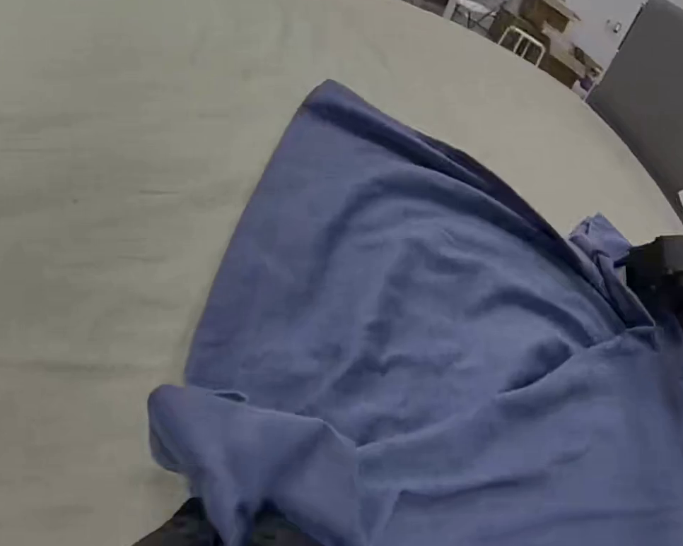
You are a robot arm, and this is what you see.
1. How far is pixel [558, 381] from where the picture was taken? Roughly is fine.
Around 226 millimetres
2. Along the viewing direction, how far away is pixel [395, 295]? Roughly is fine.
Around 221 millimetres
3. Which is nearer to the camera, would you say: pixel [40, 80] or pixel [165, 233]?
Pixel [165, 233]
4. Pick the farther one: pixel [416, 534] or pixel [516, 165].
Pixel [516, 165]
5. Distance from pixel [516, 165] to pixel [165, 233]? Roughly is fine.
Around 403 millimetres
